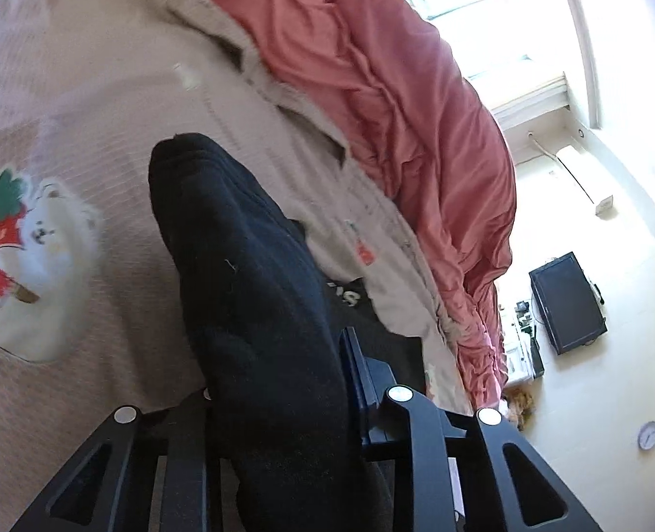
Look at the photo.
Question: How far back from the lens is the rumpled red duvet seen at <394, 101> in centimeters?
Answer: 47.1

Question: which one closer to camera, the black garment seen at <253, 296> or pixel <466, 250>?
Answer: black garment seen at <253, 296>

Question: what is distance of pixel <404, 425> to the camera
In centimeters, please.
Answer: 7.3

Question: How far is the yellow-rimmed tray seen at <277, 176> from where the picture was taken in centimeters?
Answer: can't see any yellow-rimmed tray

